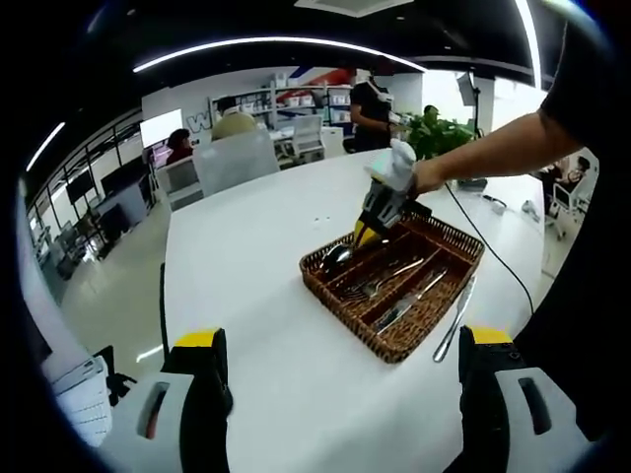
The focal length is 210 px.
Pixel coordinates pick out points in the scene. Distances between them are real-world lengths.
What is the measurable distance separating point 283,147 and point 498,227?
9.130 ft

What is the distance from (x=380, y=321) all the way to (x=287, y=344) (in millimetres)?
156

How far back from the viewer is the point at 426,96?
404.2cm

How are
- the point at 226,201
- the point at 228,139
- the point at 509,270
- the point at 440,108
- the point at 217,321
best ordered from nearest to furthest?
the point at 217,321 < the point at 509,270 < the point at 226,201 < the point at 228,139 < the point at 440,108

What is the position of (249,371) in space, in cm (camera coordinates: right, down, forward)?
(-13.1, 19.6, 25.5)

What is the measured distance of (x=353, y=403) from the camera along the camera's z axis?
0.219 m

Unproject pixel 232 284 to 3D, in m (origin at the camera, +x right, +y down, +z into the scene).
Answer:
(-0.224, 0.090, 0.407)

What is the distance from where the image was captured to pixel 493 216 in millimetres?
597

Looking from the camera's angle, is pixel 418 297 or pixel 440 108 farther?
pixel 440 108

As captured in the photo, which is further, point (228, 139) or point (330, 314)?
point (228, 139)

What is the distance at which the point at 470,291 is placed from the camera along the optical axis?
0.357 m

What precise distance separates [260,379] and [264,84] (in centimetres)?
535.8

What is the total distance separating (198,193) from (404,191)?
5.500ft

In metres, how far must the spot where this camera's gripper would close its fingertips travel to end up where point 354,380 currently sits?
0.191

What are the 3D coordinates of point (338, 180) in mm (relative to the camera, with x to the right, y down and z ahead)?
(13, -264, 863)

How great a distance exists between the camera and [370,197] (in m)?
0.384

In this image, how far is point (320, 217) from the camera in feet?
2.016

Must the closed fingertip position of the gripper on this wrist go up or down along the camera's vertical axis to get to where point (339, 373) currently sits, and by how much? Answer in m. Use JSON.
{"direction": "down", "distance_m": 0.138}

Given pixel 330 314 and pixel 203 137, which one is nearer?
pixel 330 314

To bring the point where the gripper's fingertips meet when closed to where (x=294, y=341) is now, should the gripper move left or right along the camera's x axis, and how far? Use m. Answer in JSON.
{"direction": "left", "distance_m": 0.064}

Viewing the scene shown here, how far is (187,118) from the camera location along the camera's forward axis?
310.7 cm

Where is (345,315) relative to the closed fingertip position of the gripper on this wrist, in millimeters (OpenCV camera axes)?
(18, 62, 183)

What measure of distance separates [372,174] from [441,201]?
0.498m

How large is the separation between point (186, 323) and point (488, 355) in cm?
45.5

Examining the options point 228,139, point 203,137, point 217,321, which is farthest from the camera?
point 203,137

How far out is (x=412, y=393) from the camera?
221 mm

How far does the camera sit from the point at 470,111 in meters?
3.612
